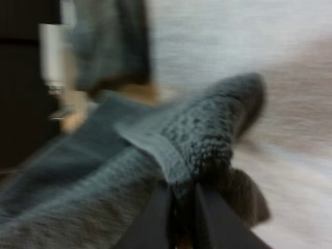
Query: distance from camera to pixel 48,15? No need to be exact.
Result: 1.10 m.
Query: What distance is pixel 202,76 from the camera at? No need to be exact.
Result: 0.41 m.
Query: Please identify which of pixel 218,79 and pixel 102,224 is nearest the camera.
Result: Pixel 102,224.
Query: What's the distance from my viewpoint to pixel 47,106? No need to be exact.
Result: 1.14 m.
